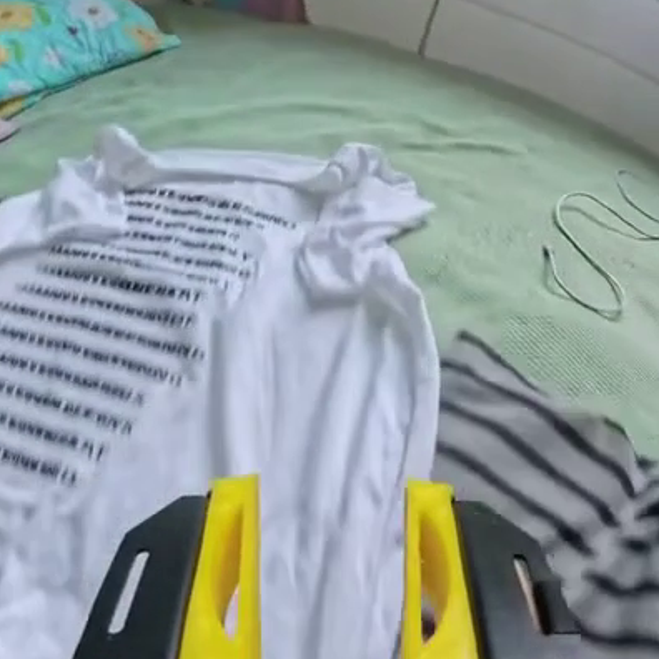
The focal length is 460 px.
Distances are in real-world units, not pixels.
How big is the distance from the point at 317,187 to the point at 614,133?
0.97 m

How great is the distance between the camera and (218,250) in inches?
18.30

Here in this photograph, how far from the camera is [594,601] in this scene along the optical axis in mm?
218

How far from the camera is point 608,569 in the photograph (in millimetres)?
229

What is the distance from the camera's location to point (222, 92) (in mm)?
803

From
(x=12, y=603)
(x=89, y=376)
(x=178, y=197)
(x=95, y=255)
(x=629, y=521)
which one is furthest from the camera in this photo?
(x=178, y=197)

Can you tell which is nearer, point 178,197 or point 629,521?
point 629,521

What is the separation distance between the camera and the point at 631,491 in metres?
0.29

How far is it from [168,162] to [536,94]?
100.7 cm

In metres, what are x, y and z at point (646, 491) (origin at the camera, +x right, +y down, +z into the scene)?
(0.237, 0.103, 0.282)

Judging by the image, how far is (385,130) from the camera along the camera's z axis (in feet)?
2.48

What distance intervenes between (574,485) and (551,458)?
25mm

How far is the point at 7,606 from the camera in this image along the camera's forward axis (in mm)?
219

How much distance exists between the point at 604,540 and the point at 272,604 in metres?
0.23

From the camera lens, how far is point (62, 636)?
217mm

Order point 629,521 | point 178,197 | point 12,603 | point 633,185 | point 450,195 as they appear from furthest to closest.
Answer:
point 633,185 → point 450,195 → point 178,197 → point 629,521 → point 12,603

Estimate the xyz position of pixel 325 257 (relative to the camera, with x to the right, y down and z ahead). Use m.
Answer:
(-0.004, -0.072, 0.473)

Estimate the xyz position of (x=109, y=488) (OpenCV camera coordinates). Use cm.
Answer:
(-15.4, 9.9, 28.7)

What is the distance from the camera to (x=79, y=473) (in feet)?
0.95

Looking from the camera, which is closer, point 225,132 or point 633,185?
point 225,132

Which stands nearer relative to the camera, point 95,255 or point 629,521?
point 629,521

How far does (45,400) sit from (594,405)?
18.35 inches

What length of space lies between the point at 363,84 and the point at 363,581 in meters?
0.95
